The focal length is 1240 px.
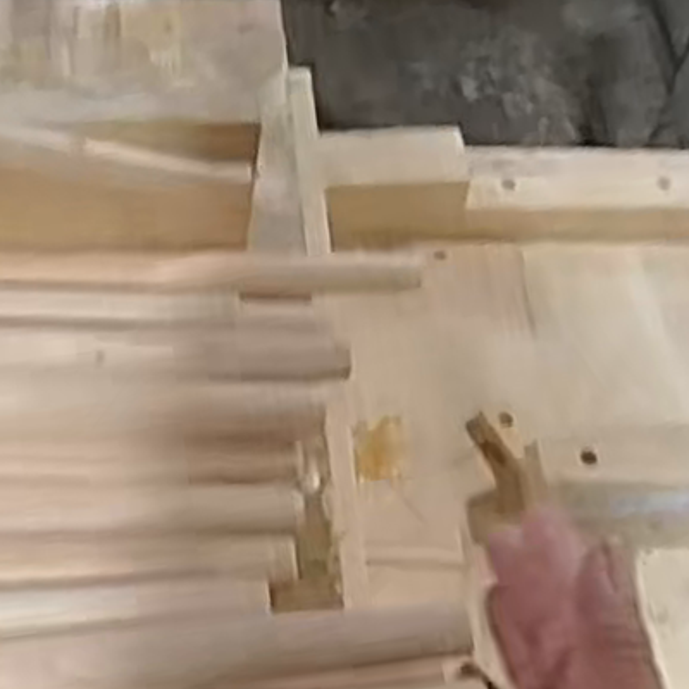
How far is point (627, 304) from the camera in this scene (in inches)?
32.89

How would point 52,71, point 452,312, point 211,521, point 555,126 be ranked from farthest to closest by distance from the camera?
point 555,126 > point 452,312 > point 52,71 > point 211,521

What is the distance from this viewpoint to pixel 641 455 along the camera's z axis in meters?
0.720

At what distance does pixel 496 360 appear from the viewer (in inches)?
31.38

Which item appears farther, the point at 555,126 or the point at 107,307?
the point at 555,126

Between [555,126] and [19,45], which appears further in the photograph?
[555,126]

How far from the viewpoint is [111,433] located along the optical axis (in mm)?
495

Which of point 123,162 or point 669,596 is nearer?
point 123,162

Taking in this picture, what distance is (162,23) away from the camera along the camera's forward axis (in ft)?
2.366

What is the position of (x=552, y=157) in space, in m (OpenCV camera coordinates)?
(0.144, -0.132, 0.887)

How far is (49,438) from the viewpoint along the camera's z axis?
1.605ft

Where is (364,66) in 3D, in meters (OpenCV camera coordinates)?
(0.040, -0.536, 2.378)

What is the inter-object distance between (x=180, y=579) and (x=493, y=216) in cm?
43.0

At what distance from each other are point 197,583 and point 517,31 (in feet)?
6.614

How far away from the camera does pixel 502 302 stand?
2.712 feet

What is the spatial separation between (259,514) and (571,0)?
2019mm

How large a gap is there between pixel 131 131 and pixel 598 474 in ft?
1.099

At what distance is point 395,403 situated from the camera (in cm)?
76.9

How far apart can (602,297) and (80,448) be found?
44.6cm

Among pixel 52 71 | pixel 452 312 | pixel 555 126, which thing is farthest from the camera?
pixel 555 126

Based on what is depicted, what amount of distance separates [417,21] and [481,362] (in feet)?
5.522

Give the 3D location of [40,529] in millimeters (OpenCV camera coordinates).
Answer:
(-118, 72, 482)

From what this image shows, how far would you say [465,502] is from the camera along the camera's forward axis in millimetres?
729
